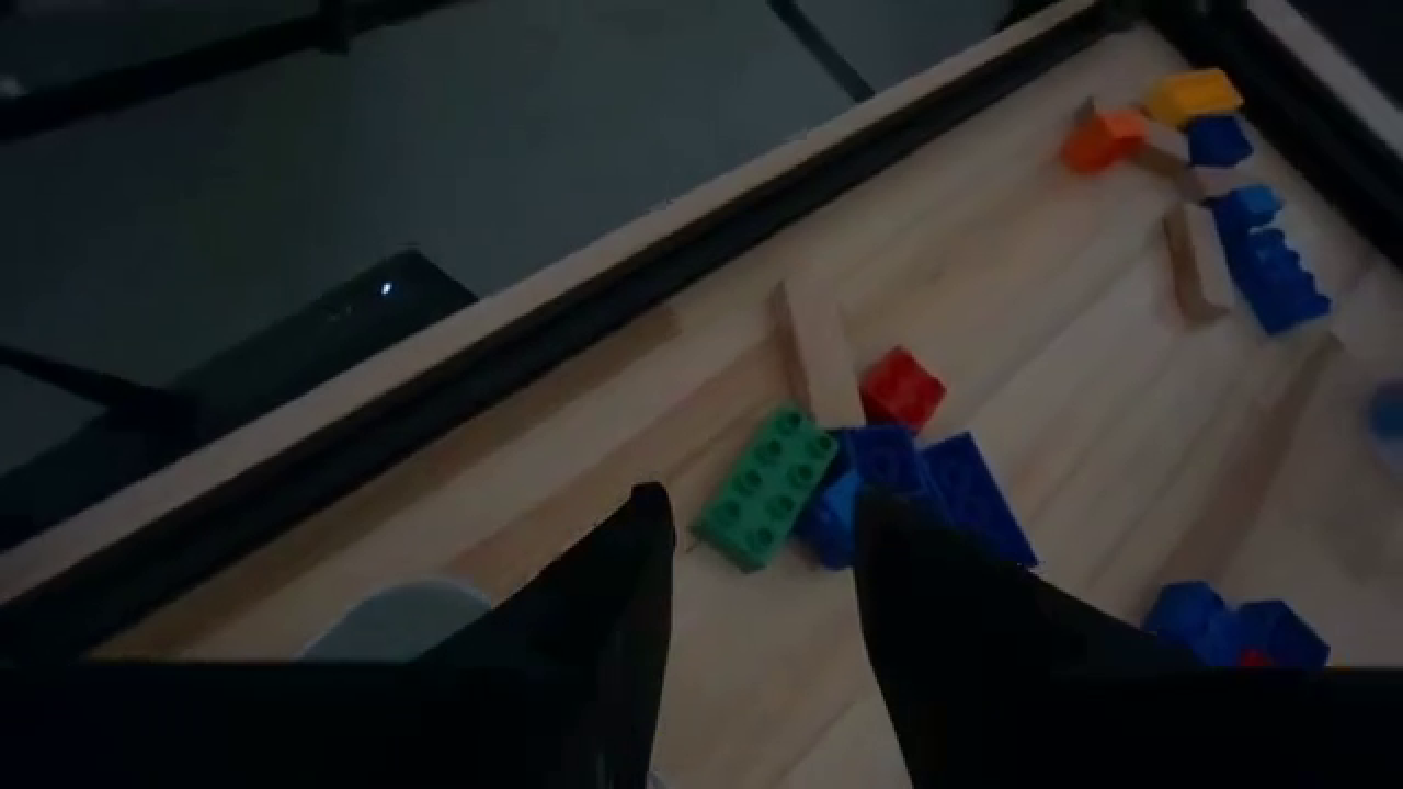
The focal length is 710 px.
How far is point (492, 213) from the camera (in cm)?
126.3
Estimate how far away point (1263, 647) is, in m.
0.320
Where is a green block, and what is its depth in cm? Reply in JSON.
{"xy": [748, 518], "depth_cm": 27.5}
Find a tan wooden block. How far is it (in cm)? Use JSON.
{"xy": [1206, 294], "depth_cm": 41.6}
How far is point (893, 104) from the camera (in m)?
0.402
